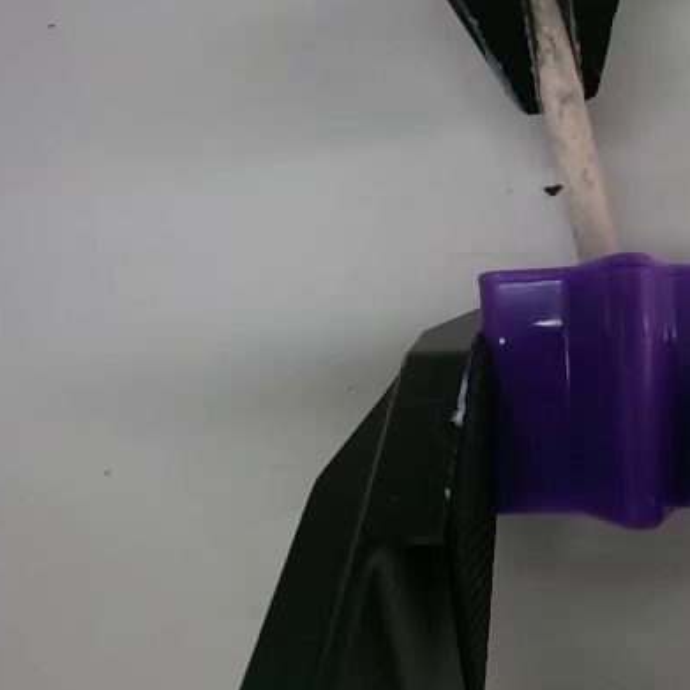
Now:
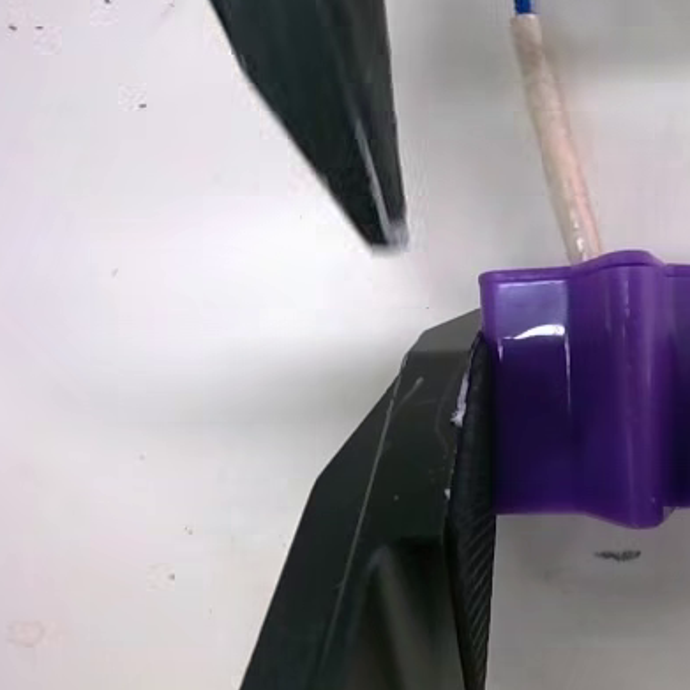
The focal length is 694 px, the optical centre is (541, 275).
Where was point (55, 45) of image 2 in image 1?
out of view
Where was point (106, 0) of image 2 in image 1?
out of view
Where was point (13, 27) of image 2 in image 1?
out of view
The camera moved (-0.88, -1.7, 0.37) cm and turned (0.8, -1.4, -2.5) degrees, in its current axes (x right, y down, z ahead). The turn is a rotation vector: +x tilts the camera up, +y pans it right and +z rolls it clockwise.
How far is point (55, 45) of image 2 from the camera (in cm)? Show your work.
Same point in image 1: out of view, so can't triangulate
Estimated depth: about 11.2 cm
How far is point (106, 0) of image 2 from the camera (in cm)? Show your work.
Same point in image 1: out of view, so can't triangulate
Estimated depth: about 11.4 cm
